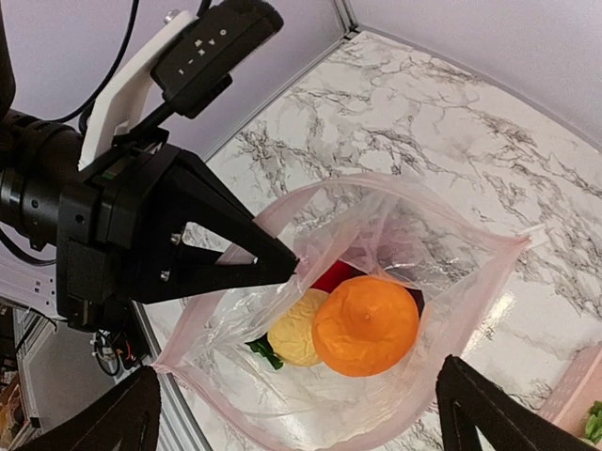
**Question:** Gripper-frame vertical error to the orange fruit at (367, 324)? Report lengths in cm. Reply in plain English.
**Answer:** It's 7.2 centimetres down.

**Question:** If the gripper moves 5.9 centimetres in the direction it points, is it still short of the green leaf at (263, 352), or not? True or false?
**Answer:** True.

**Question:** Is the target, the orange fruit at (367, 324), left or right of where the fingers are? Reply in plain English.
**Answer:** Should be right.

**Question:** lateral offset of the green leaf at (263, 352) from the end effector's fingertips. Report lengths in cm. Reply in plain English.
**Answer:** Probably 2.7 centimetres left.

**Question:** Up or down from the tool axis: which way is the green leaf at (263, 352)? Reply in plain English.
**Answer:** Move the gripper down.

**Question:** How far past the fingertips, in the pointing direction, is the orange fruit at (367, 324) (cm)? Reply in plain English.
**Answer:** 10.3 centimetres from the fingertips.

